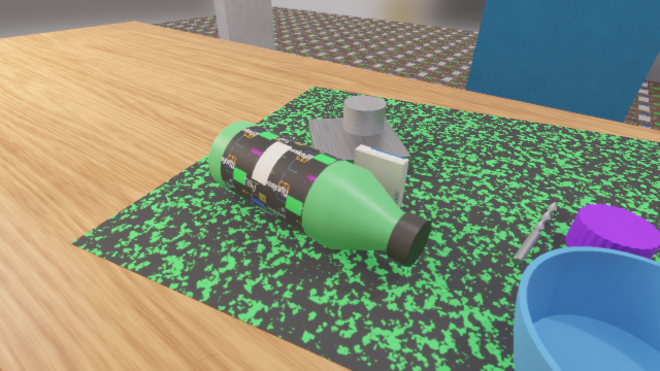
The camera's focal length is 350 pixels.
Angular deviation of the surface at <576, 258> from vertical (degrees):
8
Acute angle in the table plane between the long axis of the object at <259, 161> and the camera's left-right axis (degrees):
39
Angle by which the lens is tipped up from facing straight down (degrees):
56
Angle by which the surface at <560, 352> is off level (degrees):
0
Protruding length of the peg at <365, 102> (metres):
0.027
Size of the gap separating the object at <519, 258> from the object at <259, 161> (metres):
0.063
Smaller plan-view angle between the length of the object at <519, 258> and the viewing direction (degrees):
43
